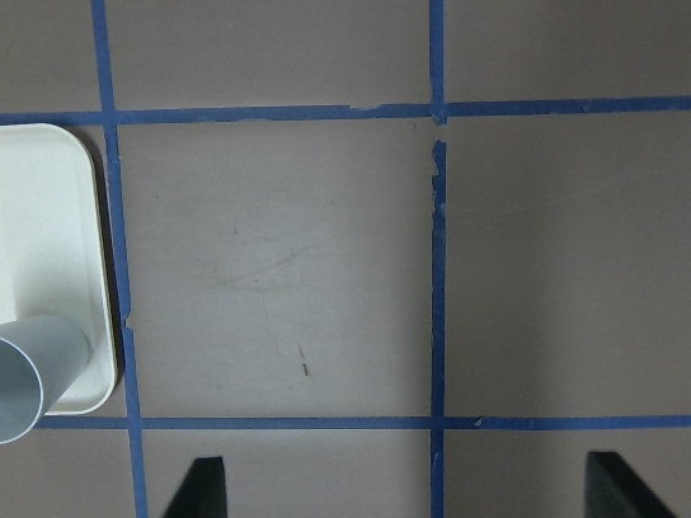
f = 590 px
- farther target (the surface at (678, 161), the surface at (47, 460)): The surface at (47, 460).
- the surface at (62, 315) depth (from camera): 45.9 cm.
- the surface at (248, 130) ↔ the surface at (678, 161) distance: 31.0 cm.
- the surface at (381, 330) distance from lens: 45.0 cm.
- the surface at (248, 130) z-depth: 42.9 cm.
